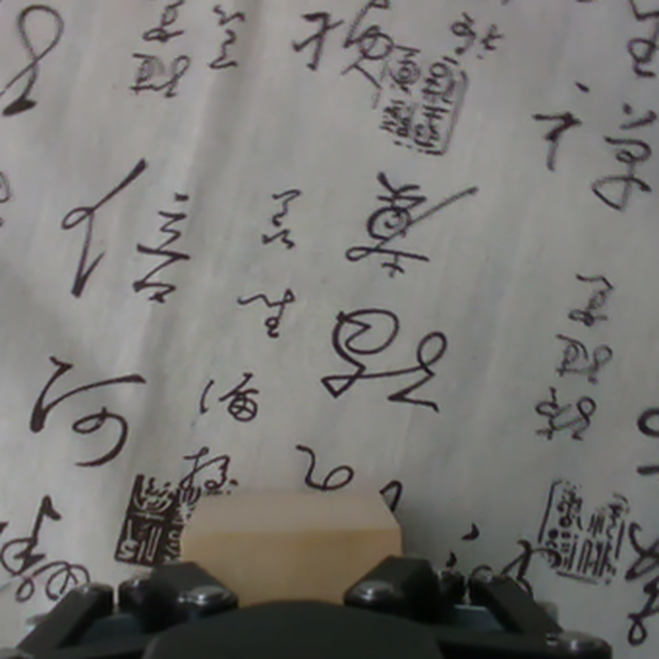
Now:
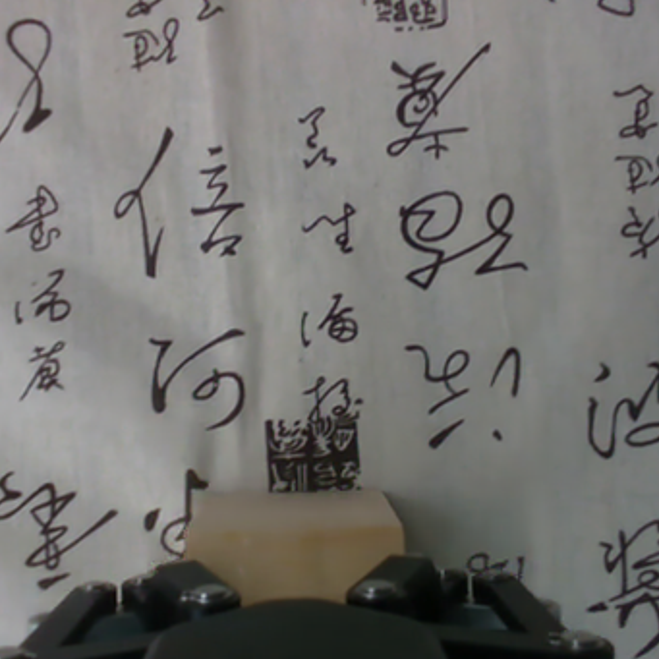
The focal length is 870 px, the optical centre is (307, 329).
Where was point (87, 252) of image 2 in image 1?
[22, 251]
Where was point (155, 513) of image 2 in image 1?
[2, 525]
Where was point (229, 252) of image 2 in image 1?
[158, 298]
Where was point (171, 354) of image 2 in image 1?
[66, 378]
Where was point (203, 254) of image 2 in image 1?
[133, 292]
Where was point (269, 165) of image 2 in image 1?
[228, 228]
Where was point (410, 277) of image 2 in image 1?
[325, 381]
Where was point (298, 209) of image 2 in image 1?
[240, 280]
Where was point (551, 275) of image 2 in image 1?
[457, 424]
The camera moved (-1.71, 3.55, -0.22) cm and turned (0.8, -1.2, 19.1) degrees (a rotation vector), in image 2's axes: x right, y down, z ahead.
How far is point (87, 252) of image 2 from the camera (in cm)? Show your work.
Match in image 1: (22, 251)
Lens distortion: small
Without the rotation = (22, 251) rotated by (-0.8, 1.2, -19.1) degrees = (34, 357)
Shift in y = 357 - 252 = 105 px
Pixels from centre = 357 - 329 = 28 px
Depth = (focal length * move down - pixels from centre * move ahead) / shift = (870 * 3.55 - 28 * (-0.22)) / 105 = (3088.5 - (-6.16)) / 105 = 3094.66 / 105 = 29.5 cm
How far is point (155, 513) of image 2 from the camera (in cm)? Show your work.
Match in image 1: (2, 525)
Lens distortion: small
Without the rotation = (2, 525) rotated by (-0.8, 1.2, -19.1) degrees = (103, 622)
Shift in y = 622 - 513 = 109 px
Pixels from centre = 622 - 329 = 293 px
Depth = (focal length * move down - pixels from centre * move ahead) / shift = (870 * 3.55 - 293 * (-0.22)) / 109 = (3088.5 - (-64.46)) / 109 = 3152.96 / 109 = 28.9 cm
